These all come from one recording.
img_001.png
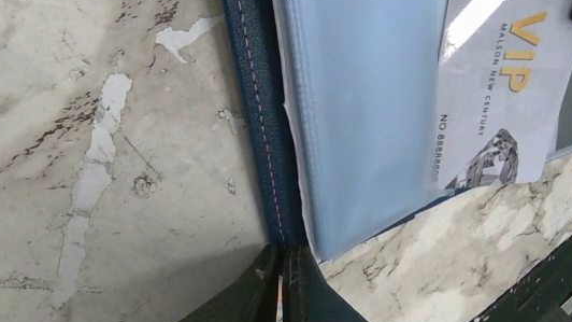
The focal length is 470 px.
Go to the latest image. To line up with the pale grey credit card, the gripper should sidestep right.
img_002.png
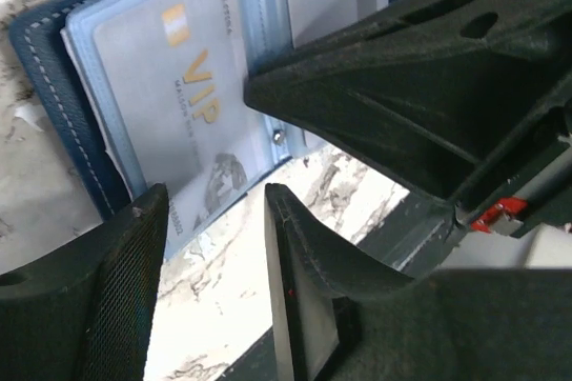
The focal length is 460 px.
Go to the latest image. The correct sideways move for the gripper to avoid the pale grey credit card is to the right.
